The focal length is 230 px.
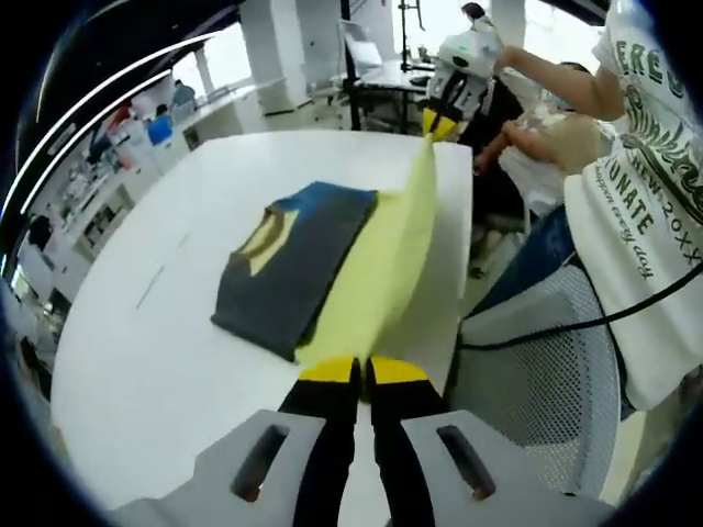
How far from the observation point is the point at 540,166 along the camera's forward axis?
0.669 meters

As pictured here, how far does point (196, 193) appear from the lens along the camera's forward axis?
0.549 meters

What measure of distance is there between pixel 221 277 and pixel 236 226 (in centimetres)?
12.7

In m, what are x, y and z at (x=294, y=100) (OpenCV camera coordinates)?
(-1.137, -2.701, 3.206)

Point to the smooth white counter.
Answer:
[143,329]

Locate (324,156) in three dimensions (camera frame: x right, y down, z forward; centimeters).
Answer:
(-9.6, -26.6, 56.2)

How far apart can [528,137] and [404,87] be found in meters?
0.540

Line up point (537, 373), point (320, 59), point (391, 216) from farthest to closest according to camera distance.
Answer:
point (320, 59)
point (391, 216)
point (537, 373)

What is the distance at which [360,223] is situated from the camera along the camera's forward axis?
38.3cm

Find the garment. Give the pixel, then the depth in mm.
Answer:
[319,258], 345 mm

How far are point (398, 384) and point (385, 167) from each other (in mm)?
494

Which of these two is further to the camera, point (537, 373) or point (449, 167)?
point (449, 167)

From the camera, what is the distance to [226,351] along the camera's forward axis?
26.7 centimetres

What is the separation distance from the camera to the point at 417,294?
302 mm

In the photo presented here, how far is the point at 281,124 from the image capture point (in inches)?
121.51

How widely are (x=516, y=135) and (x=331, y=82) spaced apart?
115.00 inches

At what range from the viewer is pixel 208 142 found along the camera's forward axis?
0.874 meters

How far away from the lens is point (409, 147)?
22.13 inches

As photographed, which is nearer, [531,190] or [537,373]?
[537,373]
